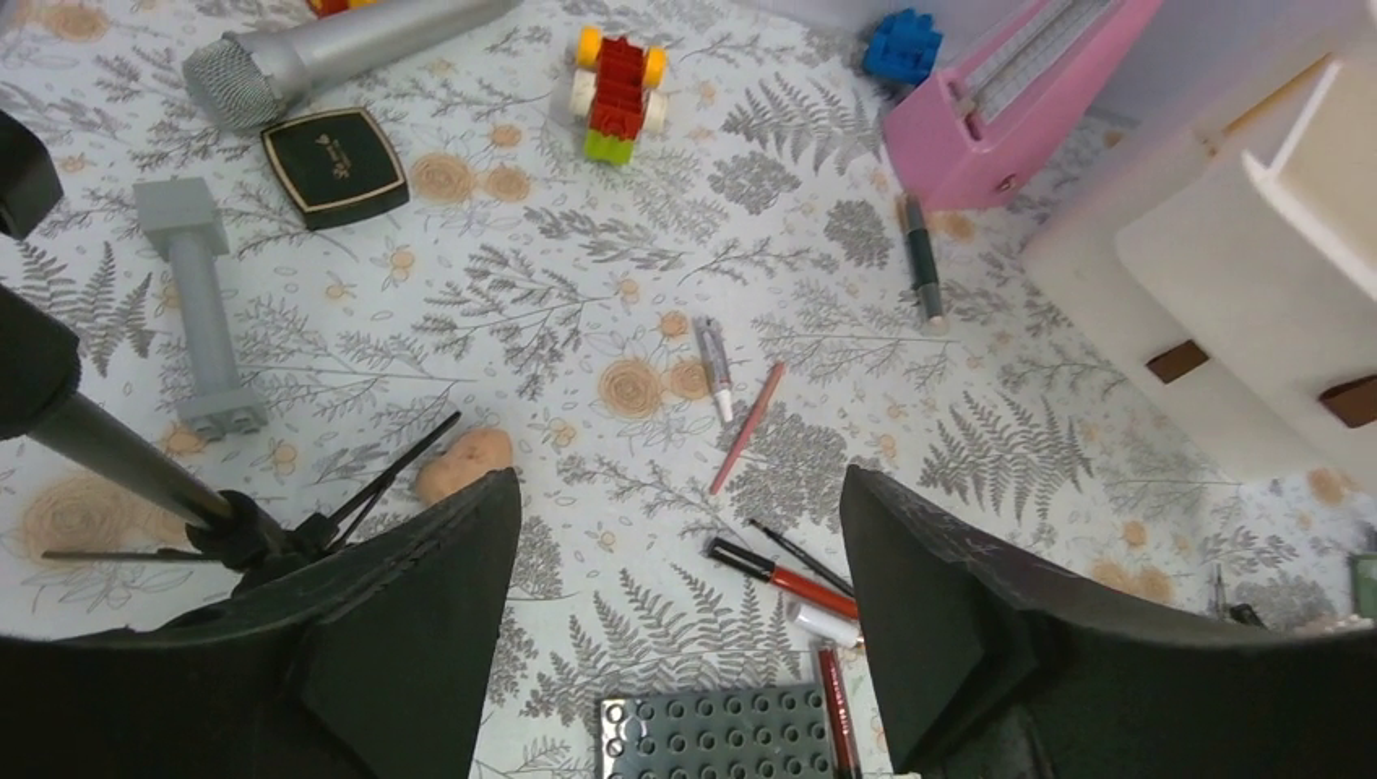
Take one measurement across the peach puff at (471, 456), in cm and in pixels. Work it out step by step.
True span ≈ 5.3 cm
Opposite edges: (414, 484), (511, 438)
Apparent span = √((511 - 414)² + (484 - 438)²) = 107 px
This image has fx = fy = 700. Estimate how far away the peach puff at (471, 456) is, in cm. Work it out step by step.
Depth = focal length × true span / apparent span = 700 × 5.3 / 107 = 34.7 cm
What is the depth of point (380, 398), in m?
0.39
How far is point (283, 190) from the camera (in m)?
0.41
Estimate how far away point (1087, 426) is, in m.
0.54
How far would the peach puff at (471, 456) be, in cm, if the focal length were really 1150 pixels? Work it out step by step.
Depth = focal length × true span / apparent span = 1150 × 5.3 / 107 = 57.0 cm
